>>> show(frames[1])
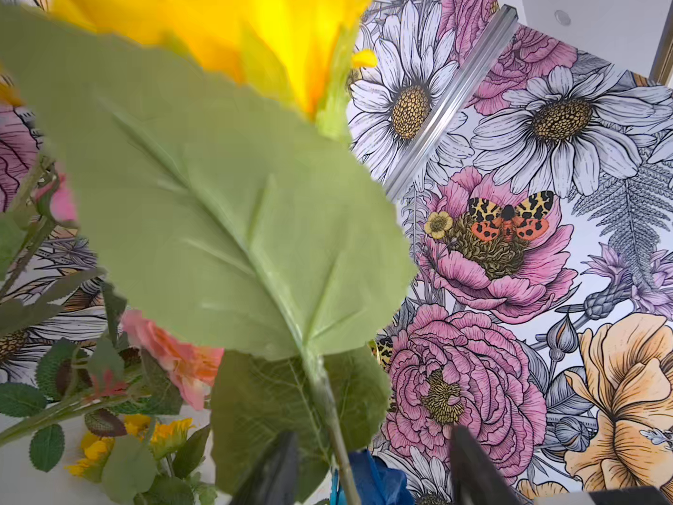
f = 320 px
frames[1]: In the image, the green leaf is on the left.
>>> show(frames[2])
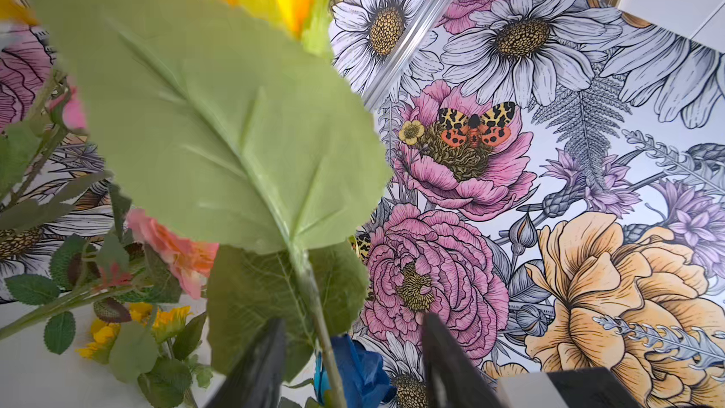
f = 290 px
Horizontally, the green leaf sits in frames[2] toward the left.
